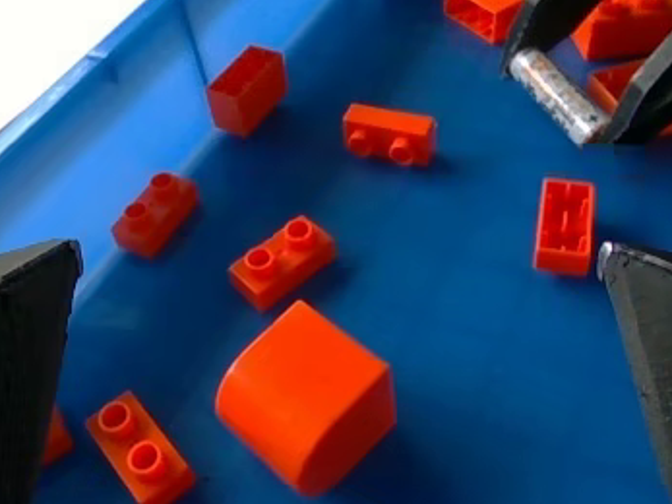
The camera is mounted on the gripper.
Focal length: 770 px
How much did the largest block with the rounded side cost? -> Can't tell from the photo
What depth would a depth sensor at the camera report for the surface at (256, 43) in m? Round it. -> 0.29
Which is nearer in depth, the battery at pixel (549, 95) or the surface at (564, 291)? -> surface at (564, 291)
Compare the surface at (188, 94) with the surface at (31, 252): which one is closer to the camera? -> surface at (31, 252)
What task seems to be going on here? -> Picking up or sorting small objects
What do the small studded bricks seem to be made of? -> Plastic
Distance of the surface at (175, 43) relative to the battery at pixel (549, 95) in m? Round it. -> 0.13
